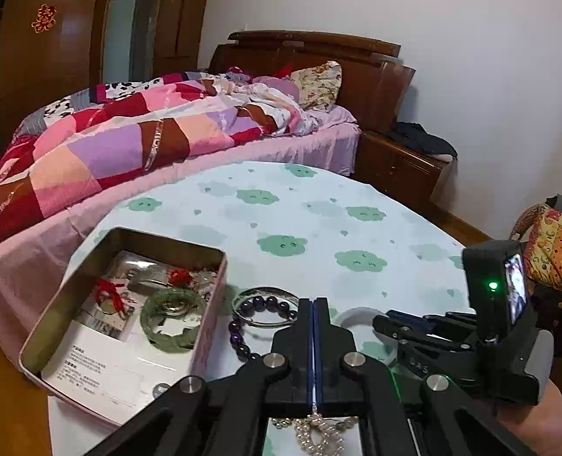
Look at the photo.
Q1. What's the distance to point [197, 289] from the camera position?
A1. 26.4 cm

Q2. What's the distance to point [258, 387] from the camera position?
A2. 6.6 cm

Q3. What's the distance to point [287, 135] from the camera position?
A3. 119.4 cm

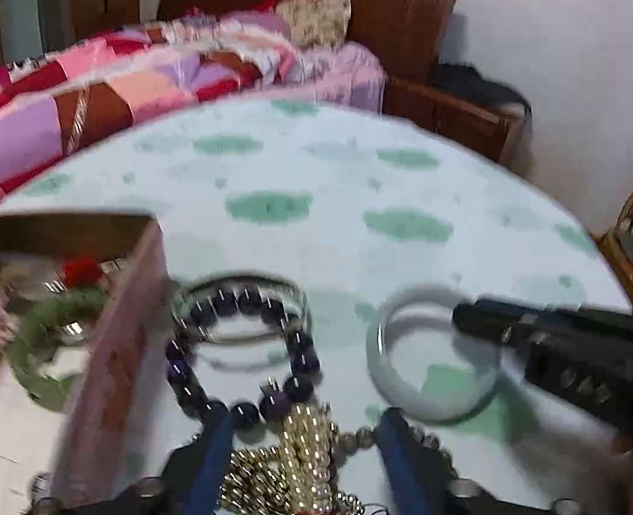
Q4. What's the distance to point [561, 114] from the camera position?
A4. 124.7 cm

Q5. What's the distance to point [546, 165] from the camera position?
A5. 140.3 cm

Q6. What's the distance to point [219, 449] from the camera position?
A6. 9.3 cm

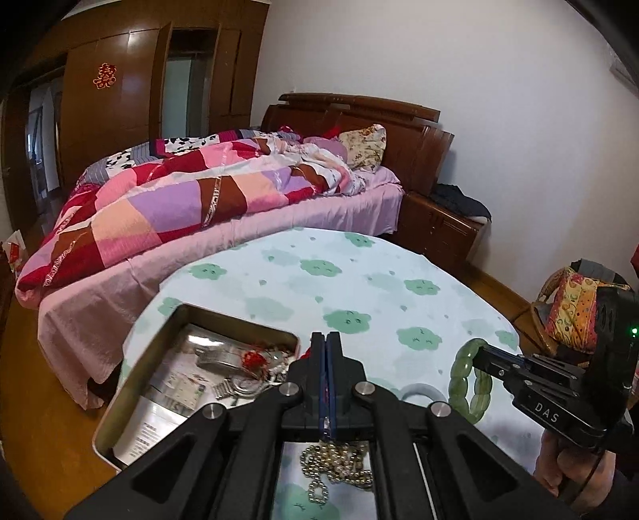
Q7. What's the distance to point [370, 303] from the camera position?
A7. 36.0 cm

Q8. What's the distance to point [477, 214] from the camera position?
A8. 121.5 cm

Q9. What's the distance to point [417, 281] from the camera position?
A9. 41.5 cm

